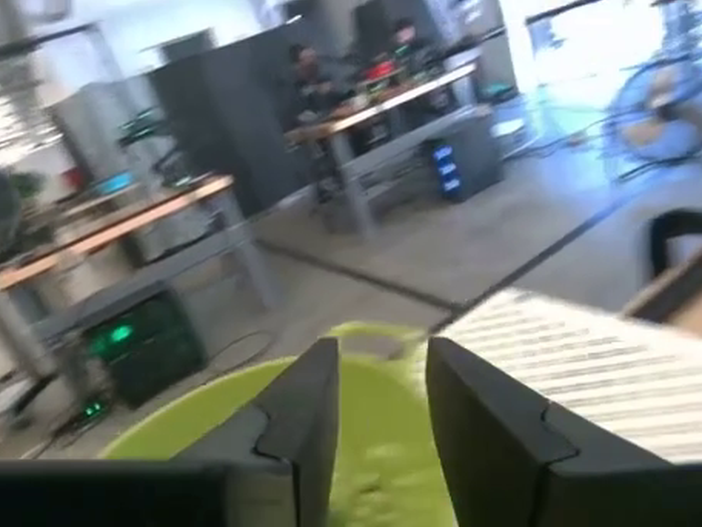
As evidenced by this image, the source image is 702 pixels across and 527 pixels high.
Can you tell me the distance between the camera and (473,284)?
8.400 ft

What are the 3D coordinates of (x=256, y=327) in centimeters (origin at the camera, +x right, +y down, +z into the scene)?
(-57.8, 38.9, 302.6)

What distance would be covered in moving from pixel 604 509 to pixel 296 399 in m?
0.04

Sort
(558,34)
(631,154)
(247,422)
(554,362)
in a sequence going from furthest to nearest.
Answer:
(558,34) → (631,154) → (554,362) → (247,422)

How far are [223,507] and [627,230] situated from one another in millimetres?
2874

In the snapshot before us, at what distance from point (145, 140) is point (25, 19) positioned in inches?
47.78

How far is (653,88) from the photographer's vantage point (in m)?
2.93

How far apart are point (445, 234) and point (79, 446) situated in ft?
7.99

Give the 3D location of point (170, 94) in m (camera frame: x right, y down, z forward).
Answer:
(-1.375, -1.279, 3.777)

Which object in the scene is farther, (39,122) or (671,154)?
(39,122)

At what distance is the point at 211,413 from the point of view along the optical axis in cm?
21.0

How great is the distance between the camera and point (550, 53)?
4331 mm

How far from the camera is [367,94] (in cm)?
374.1

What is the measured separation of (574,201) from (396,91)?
58.18 inches

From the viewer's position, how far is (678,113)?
283.9 centimetres

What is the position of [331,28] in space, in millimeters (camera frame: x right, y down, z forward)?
(-161, -1929, 4119)

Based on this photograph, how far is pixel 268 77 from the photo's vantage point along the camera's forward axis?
4039 mm

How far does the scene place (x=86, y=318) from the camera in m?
2.62

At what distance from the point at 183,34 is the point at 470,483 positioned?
438.2cm

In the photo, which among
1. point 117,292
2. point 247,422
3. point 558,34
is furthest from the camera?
point 558,34

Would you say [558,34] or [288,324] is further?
[558,34]

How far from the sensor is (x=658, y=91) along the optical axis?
2.91m
